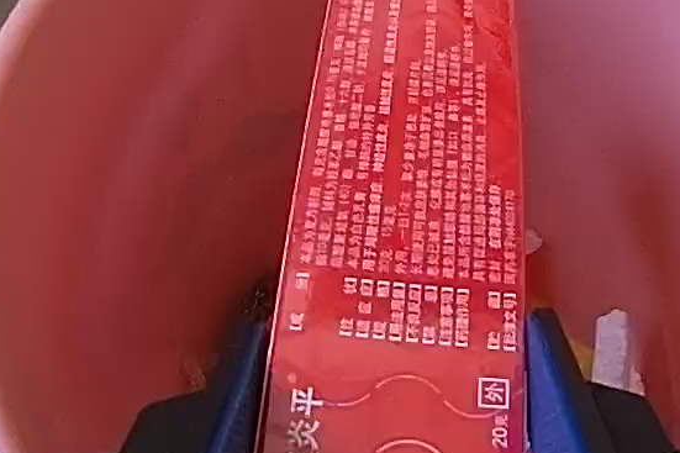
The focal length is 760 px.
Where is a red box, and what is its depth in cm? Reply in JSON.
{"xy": [393, 423], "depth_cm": 10.6}
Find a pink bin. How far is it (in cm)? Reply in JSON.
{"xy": [132, 122], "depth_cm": 17.6}
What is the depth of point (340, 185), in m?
0.128
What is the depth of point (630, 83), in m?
0.239
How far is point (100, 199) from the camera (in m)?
0.162
